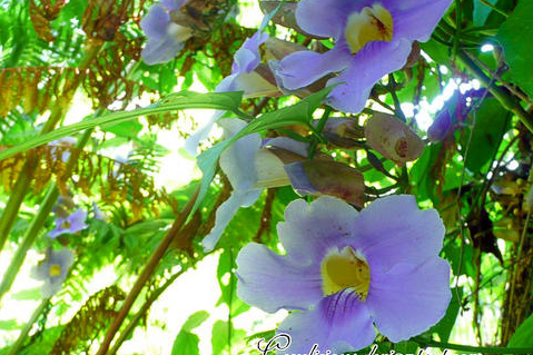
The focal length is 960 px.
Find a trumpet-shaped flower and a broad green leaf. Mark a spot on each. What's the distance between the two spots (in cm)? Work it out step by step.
Trumpet-shaped flower: at (349, 273), depth: about 35.6 cm
Broad green leaf: at (111, 120), depth: about 32.4 cm
Offset across the image: about 10.2 cm
Depth offset = 35.6 - 32.4 = 3.2 cm
Distance = sqrt(offset across the image^2 + depth offset^2) = sqrt(10.2^2 + 3.2^2) = 10.7 cm
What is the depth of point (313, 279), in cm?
35.0
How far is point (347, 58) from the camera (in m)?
0.349
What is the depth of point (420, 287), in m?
0.317
